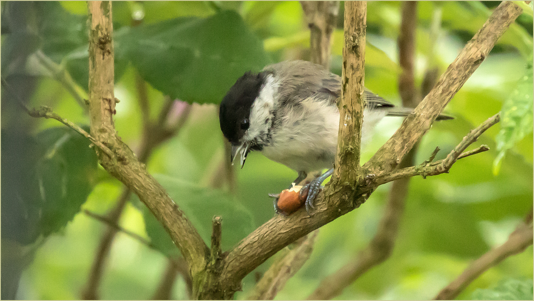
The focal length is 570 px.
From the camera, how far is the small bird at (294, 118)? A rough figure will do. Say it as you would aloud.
eleven inches
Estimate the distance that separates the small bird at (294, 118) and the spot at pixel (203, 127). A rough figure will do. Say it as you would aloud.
five inches
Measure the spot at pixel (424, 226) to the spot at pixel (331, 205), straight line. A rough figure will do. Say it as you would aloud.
seven inches
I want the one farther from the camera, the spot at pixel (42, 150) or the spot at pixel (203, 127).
the spot at pixel (203, 127)
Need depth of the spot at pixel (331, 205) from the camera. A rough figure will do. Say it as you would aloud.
eight inches
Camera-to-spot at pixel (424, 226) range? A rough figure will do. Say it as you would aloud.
fourteen inches
